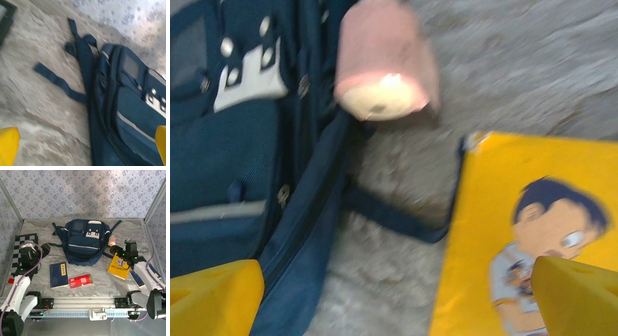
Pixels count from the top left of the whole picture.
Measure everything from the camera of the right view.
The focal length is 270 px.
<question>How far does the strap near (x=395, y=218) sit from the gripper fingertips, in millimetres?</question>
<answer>132 millimetres</answer>
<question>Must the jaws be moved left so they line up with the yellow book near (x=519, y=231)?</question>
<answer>No</answer>
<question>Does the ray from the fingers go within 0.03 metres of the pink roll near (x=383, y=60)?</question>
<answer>No</answer>
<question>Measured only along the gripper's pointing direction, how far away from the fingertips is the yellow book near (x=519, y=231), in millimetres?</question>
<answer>70 millimetres</answer>
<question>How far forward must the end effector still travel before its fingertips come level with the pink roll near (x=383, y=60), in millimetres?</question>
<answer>104 millimetres</answer>
